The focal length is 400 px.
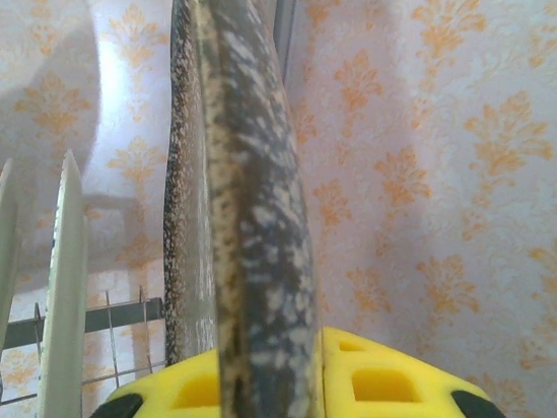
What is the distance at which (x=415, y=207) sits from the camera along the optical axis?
319mm

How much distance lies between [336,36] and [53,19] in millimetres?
241

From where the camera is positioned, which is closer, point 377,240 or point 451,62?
point 451,62

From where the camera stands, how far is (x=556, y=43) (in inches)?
8.41

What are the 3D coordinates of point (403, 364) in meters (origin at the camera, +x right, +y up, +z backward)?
(0.023, -0.028, -0.072)

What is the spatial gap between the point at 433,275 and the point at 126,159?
0.319 meters

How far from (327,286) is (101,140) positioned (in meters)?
0.279

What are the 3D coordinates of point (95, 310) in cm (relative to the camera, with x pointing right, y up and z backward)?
(-17.6, -9.8, -39.0)

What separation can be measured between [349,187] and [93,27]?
0.269 metres

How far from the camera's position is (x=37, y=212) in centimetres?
39.7

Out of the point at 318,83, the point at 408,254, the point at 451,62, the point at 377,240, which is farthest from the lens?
the point at 318,83

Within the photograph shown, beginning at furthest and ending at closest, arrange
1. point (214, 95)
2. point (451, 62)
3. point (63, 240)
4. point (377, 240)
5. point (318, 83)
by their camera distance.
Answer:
point (318, 83), point (377, 240), point (451, 62), point (63, 240), point (214, 95)

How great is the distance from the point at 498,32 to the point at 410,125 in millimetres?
89

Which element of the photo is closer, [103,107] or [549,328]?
[549,328]

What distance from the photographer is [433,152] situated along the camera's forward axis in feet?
0.968

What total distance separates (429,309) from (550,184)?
14.3cm

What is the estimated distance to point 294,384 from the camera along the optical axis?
5.4 cm

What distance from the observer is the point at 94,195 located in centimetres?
41.9

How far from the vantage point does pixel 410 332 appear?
13.73 inches

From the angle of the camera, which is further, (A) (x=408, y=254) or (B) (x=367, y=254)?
(B) (x=367, y=254)

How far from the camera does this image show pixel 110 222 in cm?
44.3

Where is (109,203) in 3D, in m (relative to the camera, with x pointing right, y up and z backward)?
(-0.182, 0.006, -0.432)

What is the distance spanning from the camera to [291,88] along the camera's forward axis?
16.78 inches
